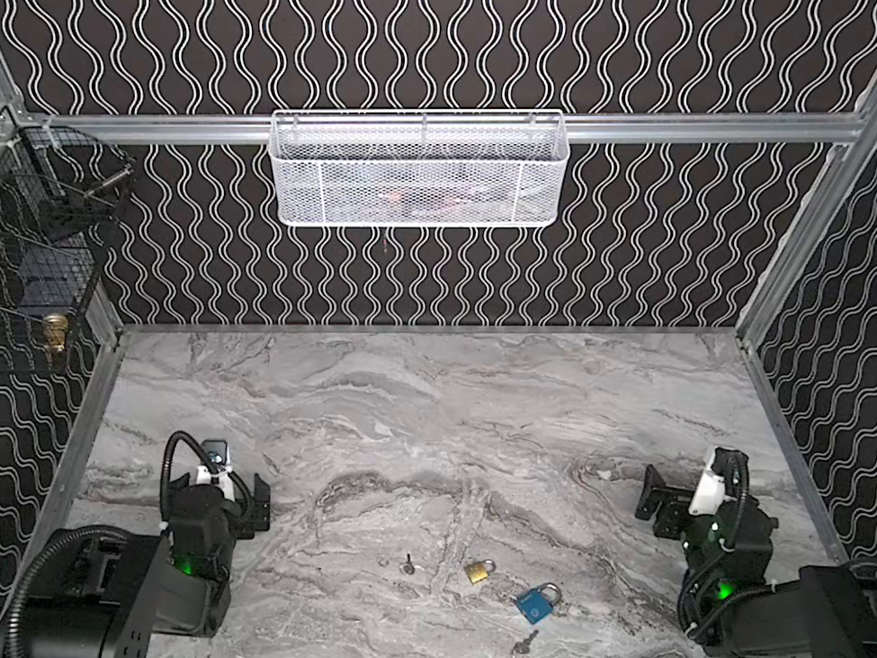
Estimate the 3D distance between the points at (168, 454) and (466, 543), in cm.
44.9
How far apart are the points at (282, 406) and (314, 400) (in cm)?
5.3
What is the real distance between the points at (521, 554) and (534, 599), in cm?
7.1
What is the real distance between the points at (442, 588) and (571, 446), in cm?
31.9
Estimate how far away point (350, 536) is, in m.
0.966
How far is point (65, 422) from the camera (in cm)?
112.0
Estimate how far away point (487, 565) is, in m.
0.935
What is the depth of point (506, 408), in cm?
111.9
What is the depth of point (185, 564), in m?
0.754
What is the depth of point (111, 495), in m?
1.009
